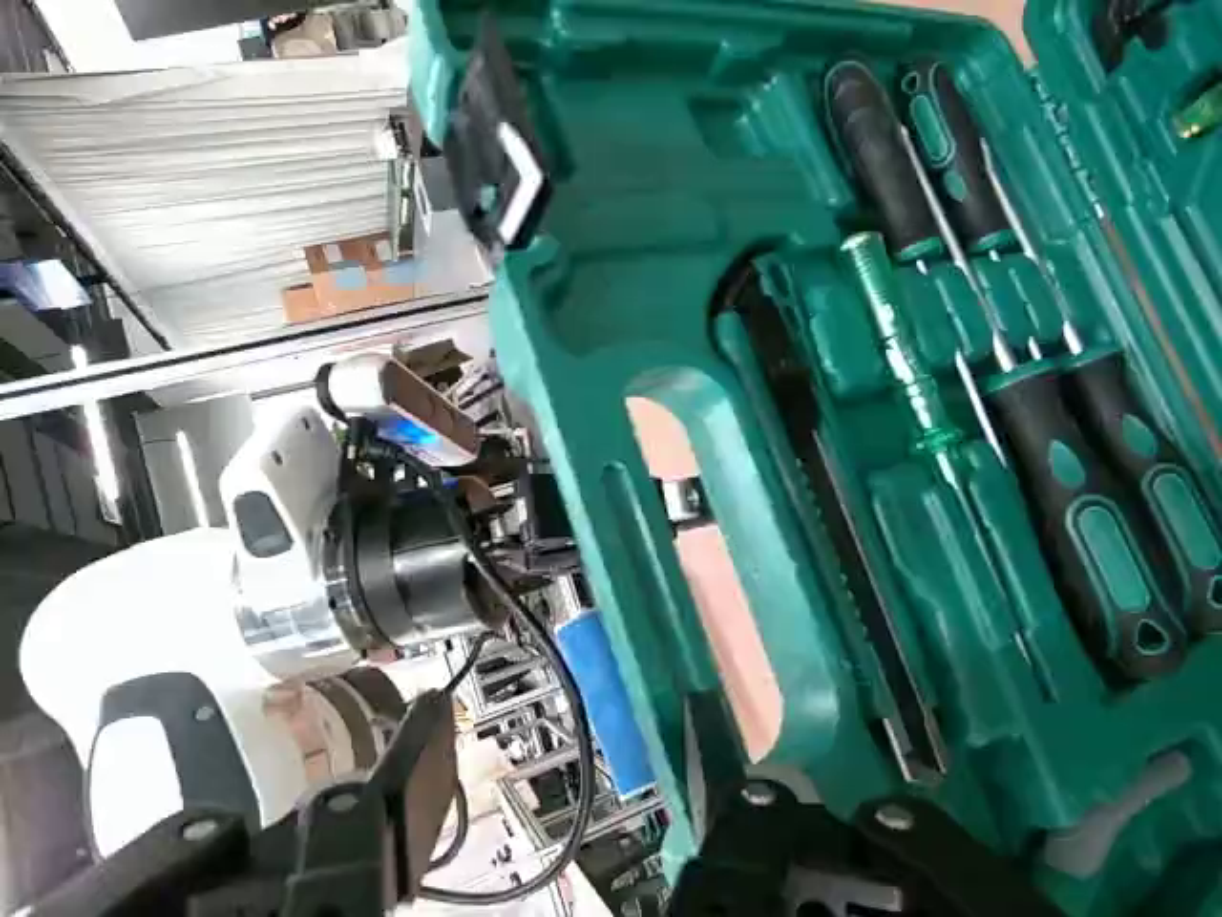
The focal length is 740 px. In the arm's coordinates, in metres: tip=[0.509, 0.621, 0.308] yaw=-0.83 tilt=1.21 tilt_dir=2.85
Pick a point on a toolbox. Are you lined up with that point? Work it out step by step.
Toolbox: at (659, 182)
Spot straight below the gripper: (873, 605)
Error right in the image ≈ -0.089 m
Error up in the image ≈ 0.081 m
Image right, in the arm's axes = (cos(yaw), sin(yaw)) = (cos(-0.83), sin(-0.83)) = (0.675, -0.738)
Image up, in the arm's axes = (-sin(yaw), cos(yaw)) = (0.738, 0.675)
Move = error right · image right + error up · image up = -0.089 · (0.675, -0.738) + 0.081 · (0.738, 0.675) = (0.000, 0.120) m
Target = tip + move = (0.509, 0.621) + (0.000, 0.120) = (0.509, 0.741) m
Length of the move = √(0.000² + 0.120²) = 0.120 m
Lined up (within 0.02 m)? 0.120 ≥ 0.02, so no
